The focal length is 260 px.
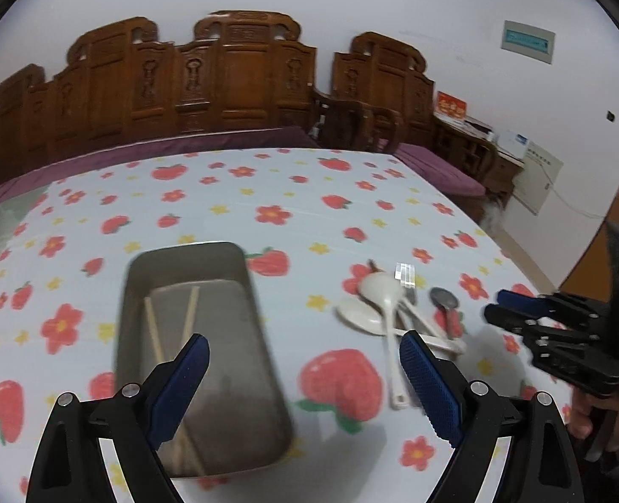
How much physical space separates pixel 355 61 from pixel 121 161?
1234 millimetres

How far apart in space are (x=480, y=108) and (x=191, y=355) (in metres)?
2.21

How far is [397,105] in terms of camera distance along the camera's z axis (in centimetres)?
131.5

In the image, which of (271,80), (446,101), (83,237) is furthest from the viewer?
(446,101)

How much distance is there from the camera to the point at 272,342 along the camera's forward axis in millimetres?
239

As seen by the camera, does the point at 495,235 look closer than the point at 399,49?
No

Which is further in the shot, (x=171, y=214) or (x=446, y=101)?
(x=446, y=101)

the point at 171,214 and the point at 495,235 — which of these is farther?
the point at 495,235

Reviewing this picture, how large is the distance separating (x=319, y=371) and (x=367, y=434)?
74mm

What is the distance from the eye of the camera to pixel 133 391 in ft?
0.20

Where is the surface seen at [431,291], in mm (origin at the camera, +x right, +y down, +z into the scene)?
(163, 51, 321)

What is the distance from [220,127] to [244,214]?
36.62 inches

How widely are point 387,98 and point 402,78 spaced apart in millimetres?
176

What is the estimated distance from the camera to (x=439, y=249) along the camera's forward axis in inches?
15.97

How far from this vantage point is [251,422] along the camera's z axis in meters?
0.17

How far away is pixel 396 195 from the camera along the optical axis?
1.748 feet

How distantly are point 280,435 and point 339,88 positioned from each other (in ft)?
4.77

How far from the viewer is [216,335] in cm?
23.1

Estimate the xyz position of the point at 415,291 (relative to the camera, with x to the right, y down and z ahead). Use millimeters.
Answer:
(139, 52, 320)

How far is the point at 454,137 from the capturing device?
1.25 m

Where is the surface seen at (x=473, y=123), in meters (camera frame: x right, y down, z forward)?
(1.172, -0.932, 1.435)

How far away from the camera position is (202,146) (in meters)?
0.91

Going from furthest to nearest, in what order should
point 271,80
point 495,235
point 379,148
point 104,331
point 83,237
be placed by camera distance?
point 495,235 > point 271,80 > point 379,148 > point 83,237 > point 104,331
